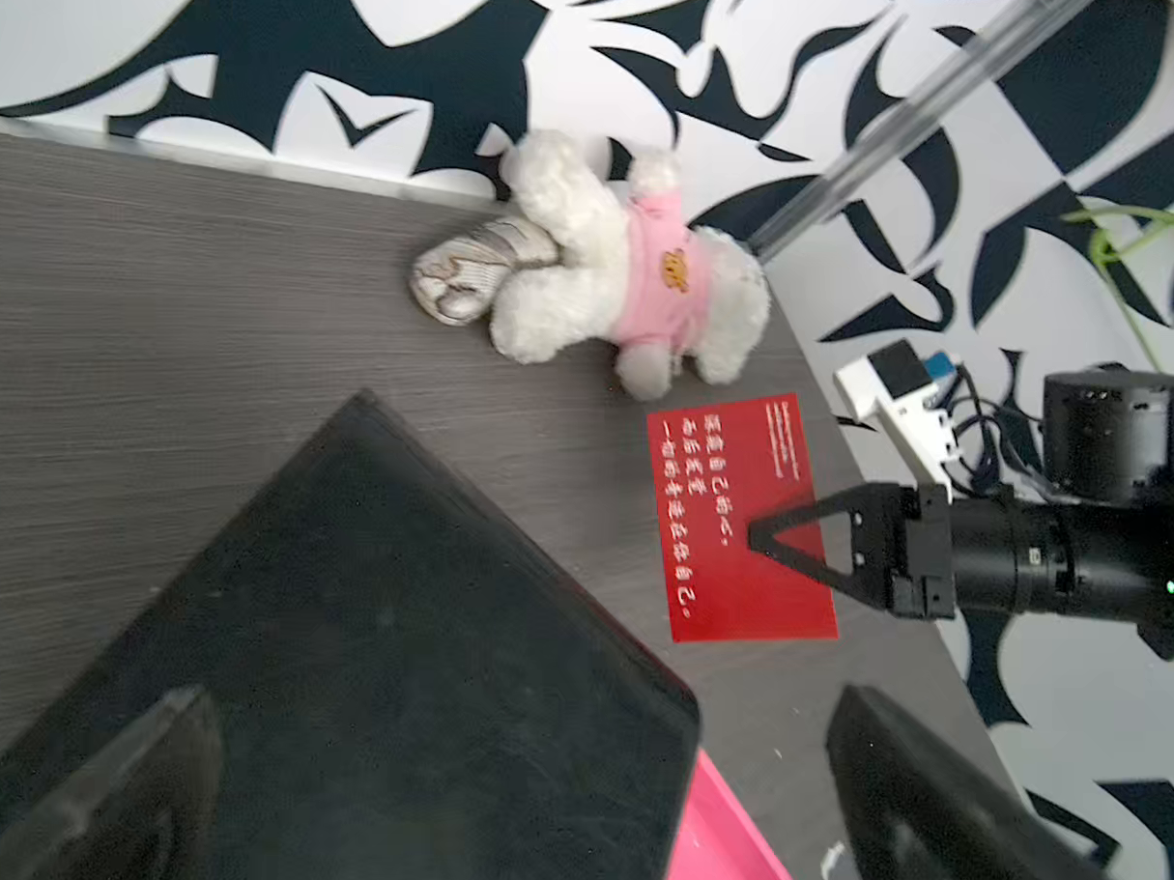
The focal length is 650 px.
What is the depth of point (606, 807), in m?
0.227
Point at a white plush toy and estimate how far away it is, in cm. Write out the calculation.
Location: (653, 284)
Endpoints: (485, 224), (768, 310)
Span in the image = sqrt((768 - 485)^2 + (310 - 224)^2) = 296 px
Actual span ≈ 29.4 cm
Depth = focal length * actual span / span in the image = 650 * 29.4 / 296 = 64.6 cm
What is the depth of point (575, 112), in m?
0.644
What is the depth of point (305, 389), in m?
0.459
